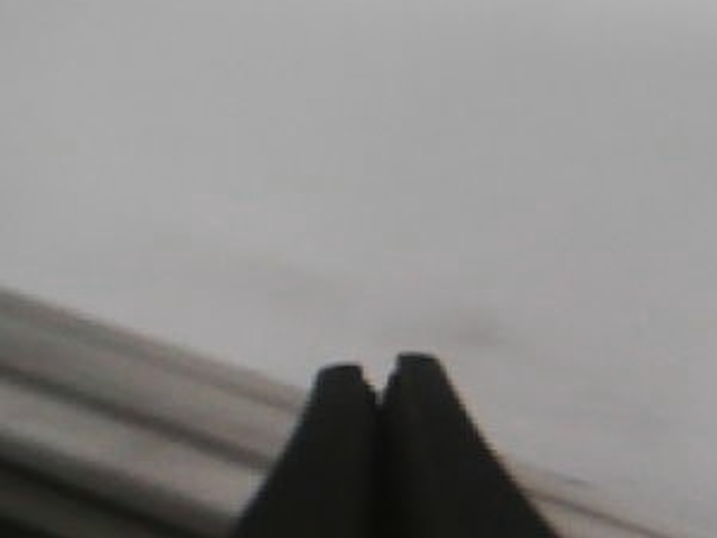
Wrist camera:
Prompt: what is distance of the surface at (x=627, y=132) to the camera
Answer in mm.
Response: around 223 mm

Prompt: I'd like the distance from the camera to the surface at (x=163, y=10). Answer in mm.
Response: around 254 mm

Prompt: how about the surface at (x=581, y=398), is it farther than 500 mm from the camera
Response: no

Prompt: With the surface at (x=354, y=472) as zero, what's the depth of the surface at (x=565, y=25) (mm)?
Response: around 132 mm

